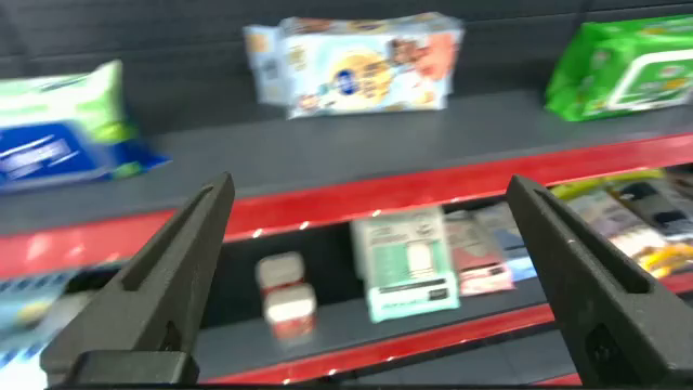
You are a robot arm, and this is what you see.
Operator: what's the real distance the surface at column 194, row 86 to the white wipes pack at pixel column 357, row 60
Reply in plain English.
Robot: A straight line from the surface at column 194, row 86 to the white wipes pack at pixel column 357, row 60 would be 28.2 cm long.
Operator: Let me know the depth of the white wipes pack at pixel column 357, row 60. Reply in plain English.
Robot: Measured from the camera, the white wipes pack at pixel column 357, row 60 is 41.9 cm away.
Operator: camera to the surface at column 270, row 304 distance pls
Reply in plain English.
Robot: In camera coordinates, the surface at column 270, row 304 has a depth of 63.8 cm.
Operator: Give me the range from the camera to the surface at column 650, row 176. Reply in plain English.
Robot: The distance between the camera and the surface at column 650, row 176 comes out to 86.2 cm.
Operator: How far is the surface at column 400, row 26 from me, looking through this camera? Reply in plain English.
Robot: Looking through the camera, the surface at column 400, row 26 is about 42.2 cm away.
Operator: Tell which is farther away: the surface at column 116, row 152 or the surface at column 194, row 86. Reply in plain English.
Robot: Between the surface at column 116, row 152 and the surface at column 194, row 86, the one lying at greater depth is the surface at column 194, row 86.
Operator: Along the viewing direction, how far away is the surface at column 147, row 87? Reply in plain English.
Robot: From the viewpoint of this photo, the surface at column 147, row 87 is 54.7 cm away.
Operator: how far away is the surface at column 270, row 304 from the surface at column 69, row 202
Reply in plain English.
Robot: The estimated distance from the surface at column 270, row 304 to the surface at column 69, row 202 is 36.7 cm.
